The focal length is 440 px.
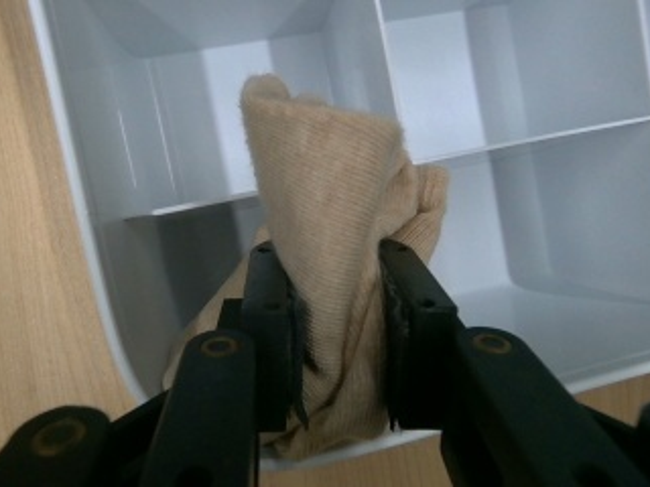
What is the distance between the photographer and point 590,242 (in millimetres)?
169

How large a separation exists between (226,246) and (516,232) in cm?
11.9

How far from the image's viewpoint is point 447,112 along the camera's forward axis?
18.4 cm

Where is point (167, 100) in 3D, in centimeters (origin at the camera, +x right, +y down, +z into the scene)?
(-5.9, -5.3, 16.0)

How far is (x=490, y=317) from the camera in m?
0.17

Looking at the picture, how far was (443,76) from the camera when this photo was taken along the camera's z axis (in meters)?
0.18

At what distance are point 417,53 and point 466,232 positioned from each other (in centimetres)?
7.5

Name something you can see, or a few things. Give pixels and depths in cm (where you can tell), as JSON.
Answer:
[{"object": "tray", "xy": [78, 153], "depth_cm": 8.5}, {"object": "folded beige knitted cloth", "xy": [338, 193]}]

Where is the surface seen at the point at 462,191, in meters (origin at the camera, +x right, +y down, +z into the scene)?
(0.056, -0.021, 0.185)

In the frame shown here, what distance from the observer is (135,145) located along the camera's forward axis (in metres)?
0.13

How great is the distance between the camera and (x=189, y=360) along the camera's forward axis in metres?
0.06

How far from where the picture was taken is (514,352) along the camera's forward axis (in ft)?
0.22

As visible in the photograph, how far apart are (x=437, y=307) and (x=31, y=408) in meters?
0.16

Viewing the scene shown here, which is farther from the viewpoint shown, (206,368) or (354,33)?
(354,33)

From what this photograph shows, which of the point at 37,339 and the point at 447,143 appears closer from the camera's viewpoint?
the point at 37,339

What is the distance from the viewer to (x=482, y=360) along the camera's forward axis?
0.215 feet

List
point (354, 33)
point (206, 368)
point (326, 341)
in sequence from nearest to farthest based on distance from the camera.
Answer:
point (206, 368) < point (326, 341) < point (354, 33)

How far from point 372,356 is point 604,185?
0.398ft
